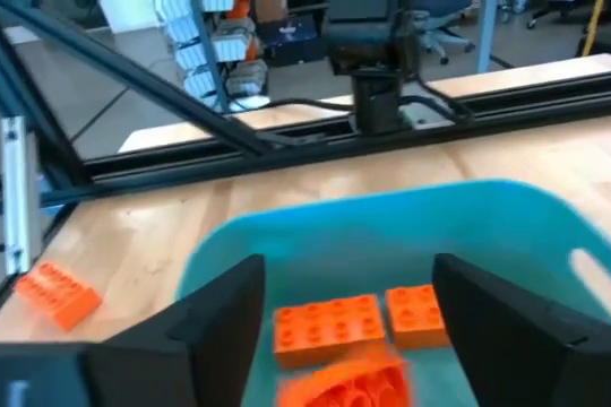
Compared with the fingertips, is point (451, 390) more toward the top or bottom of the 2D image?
bottom
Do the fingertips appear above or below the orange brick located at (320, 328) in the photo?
above
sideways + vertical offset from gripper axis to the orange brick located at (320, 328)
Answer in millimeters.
left 7 mm and down 83 mm
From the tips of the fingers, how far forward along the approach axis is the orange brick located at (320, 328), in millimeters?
73 mm
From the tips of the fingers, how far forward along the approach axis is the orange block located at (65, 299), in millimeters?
128 mm
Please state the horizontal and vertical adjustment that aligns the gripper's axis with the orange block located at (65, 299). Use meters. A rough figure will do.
left 0.19 m and down 0.10 m
